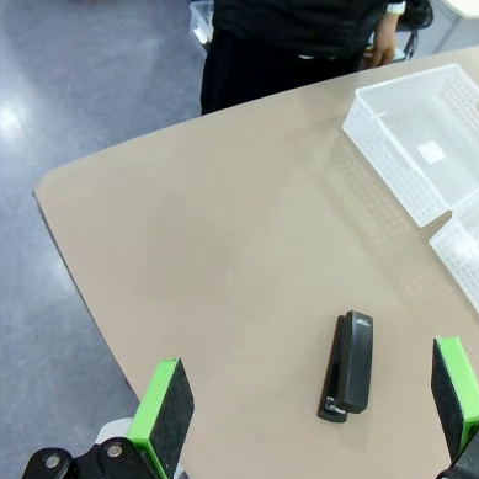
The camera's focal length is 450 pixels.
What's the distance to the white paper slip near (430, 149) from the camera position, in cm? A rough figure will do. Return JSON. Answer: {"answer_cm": 70}
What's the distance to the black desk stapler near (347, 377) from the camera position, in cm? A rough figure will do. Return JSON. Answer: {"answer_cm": 42}
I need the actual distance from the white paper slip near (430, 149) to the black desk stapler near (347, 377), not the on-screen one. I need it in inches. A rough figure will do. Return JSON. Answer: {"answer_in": 17}
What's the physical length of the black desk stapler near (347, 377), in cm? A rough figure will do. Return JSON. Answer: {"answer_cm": 12}
